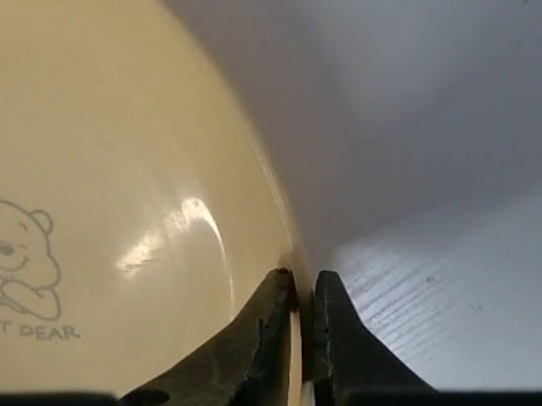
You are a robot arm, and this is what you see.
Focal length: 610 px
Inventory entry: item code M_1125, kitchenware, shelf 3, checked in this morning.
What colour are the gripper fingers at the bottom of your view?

The gripper fingers are dark, close to black.

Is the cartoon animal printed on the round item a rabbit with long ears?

No, the printed cartoon animal is a bear with small round ears.

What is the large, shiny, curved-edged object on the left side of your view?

It looks like a plate or shallow dish.

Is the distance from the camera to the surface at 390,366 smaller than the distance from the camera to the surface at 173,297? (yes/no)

yes

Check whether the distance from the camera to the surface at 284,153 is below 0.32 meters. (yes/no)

yes

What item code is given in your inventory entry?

M_1125

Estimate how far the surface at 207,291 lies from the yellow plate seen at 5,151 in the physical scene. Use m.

0.065

